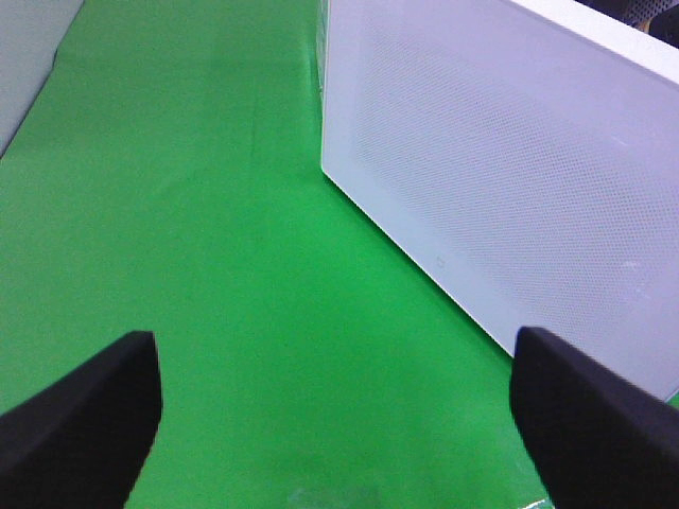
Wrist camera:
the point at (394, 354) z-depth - 15.7in
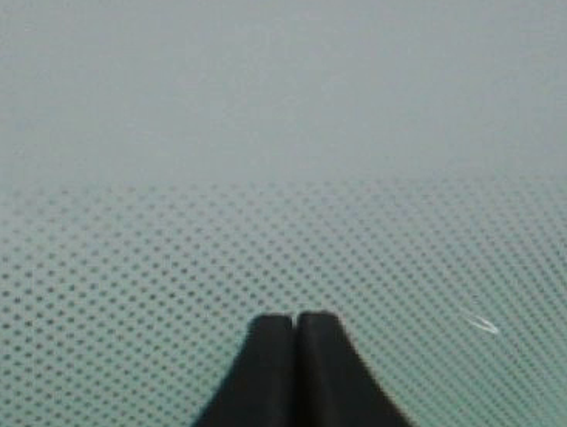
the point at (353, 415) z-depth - 3.4in
